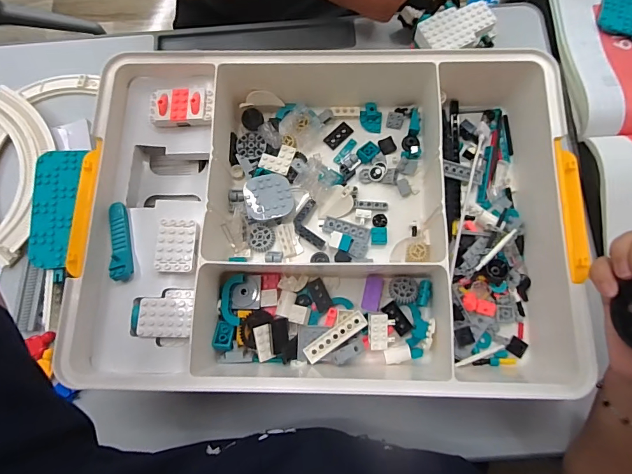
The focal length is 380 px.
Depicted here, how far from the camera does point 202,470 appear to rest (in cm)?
23.4

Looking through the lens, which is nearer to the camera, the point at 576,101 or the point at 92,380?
the point at 92,380

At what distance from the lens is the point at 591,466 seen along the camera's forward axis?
303mm

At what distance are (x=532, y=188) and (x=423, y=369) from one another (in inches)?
8.05

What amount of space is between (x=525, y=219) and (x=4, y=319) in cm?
41.1

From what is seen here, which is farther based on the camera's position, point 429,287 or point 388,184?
point 388,184

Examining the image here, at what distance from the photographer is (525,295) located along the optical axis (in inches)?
14.04

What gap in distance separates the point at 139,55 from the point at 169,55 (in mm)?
30

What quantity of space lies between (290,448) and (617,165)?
0.402 metres

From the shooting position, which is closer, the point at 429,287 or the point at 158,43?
the point at 429,287

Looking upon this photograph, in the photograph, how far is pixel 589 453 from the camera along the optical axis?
0.994ft

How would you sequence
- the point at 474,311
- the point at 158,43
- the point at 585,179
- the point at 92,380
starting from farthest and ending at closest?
1. the point at 158,43
2. the point at 585,179
3. the point at 474,311
4. the point at 92,380

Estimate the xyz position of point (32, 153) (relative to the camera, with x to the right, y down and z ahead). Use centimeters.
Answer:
(-31.1, -9.1, 43.1)

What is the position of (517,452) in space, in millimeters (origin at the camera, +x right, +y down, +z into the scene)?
(190, 203, 350)

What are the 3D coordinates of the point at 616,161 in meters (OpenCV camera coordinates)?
(0.303, -0.076, 0.368)

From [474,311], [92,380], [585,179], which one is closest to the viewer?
[92,380]

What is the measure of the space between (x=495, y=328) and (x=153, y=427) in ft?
1.121

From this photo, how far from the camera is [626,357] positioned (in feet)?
0.839

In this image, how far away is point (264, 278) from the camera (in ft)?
1.220

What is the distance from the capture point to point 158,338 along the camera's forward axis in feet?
1.066

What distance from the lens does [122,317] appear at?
0.332 meters

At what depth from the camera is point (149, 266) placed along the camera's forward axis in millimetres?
341

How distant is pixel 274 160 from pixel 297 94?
0.292ft
